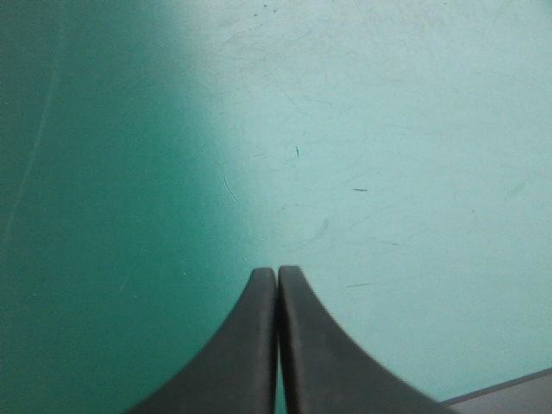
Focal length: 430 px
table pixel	(483,349)
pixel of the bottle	No bottle in view.
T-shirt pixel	Not found.
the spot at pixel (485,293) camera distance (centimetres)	25
